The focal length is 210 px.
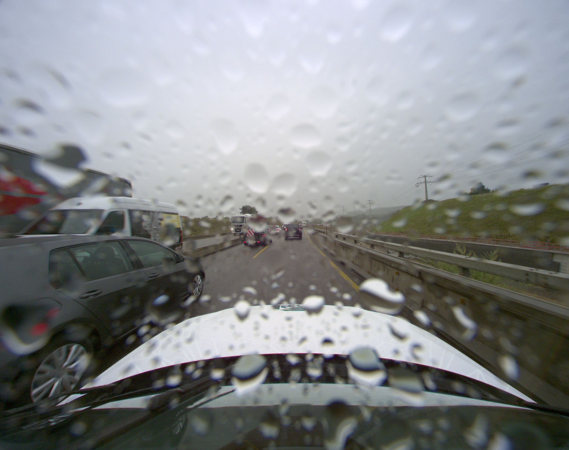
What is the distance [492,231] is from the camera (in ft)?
160

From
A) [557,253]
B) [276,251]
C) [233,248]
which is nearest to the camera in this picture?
[276,251]

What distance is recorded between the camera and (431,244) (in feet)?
212

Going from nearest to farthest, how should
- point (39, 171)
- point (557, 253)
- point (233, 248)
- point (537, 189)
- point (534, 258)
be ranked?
point (39, 171), point (233, 248), point (557, 253), point (534, 258), point (537, 189)

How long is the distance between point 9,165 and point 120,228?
3.32 meters

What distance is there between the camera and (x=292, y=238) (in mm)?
20653

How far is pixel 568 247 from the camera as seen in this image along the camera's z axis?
29.9 metres

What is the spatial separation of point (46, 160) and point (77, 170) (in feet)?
3.53

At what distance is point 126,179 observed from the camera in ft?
35.4

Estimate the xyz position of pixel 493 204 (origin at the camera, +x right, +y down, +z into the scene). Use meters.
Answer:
(57.68, -5.35, 59.92)

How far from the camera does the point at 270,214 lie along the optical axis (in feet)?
48.3

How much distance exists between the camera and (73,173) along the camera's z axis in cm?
816

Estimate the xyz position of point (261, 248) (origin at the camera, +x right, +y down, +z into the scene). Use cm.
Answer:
(-181, 168, 1439)

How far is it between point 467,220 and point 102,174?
7961cm

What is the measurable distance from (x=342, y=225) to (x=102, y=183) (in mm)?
14494

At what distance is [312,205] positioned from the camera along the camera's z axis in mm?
16982

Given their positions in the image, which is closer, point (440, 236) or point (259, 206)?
point (259, 206)

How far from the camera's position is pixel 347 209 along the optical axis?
54.4 feet

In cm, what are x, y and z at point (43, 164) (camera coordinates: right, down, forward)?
(-832, -200, 724)

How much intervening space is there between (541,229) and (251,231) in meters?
54.5

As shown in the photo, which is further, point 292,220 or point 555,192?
point 555,192

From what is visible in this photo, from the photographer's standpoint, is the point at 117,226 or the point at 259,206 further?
the point at 259,206

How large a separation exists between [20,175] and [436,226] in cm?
9145
